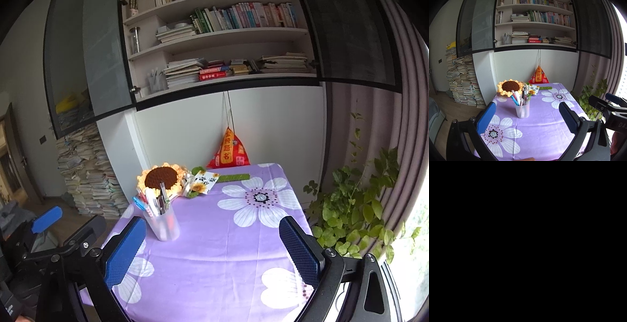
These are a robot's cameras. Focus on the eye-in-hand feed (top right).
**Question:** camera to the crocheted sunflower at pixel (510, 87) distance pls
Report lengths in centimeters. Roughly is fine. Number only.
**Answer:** 52

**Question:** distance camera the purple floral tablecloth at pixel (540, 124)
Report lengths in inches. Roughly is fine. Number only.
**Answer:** 13

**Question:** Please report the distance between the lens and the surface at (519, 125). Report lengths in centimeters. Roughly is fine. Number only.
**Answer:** 32

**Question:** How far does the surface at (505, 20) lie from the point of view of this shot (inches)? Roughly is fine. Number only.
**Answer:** 26

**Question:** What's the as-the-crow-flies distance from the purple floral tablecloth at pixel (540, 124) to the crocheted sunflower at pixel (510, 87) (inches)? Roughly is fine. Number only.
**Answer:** 12

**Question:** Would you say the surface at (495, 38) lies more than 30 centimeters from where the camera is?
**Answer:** Yes

